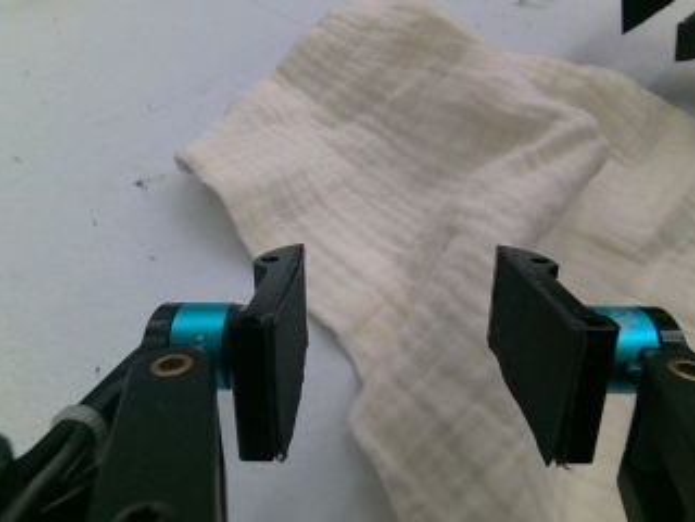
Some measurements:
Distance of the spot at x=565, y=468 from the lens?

15.1 centimeters

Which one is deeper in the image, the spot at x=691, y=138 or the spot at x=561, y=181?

the spot at x=691, y=138

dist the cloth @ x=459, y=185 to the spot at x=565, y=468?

11.0 centimeters

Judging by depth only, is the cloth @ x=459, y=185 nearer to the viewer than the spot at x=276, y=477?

no

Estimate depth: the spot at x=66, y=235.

19.0 centimeters

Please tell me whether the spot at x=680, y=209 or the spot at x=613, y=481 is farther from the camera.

the spot at x=680, y=209

